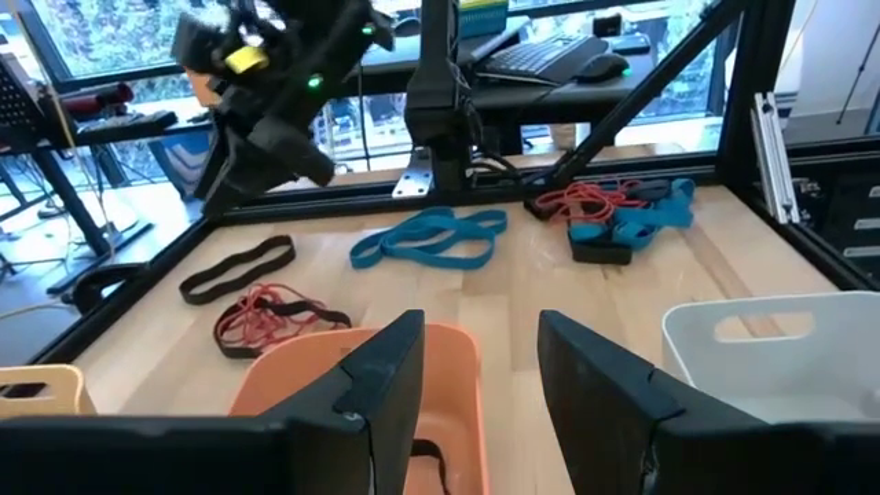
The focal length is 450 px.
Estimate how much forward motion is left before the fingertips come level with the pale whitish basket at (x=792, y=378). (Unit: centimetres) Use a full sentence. Depth-wise, along the approach, the pale whitish basket at (x=792, y=378) lies in front of the fingers by 14.4 centimeters.
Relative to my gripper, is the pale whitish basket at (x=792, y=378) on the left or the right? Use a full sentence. Relative to my fingers, the pale whitish basket at (x=792, y=378) is on my right.
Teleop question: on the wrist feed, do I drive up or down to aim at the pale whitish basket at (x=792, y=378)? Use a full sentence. Judging by the wrist camera, the tool tip reaches alignment with the pale whitish basket at (x=792, y=378) by moving down.
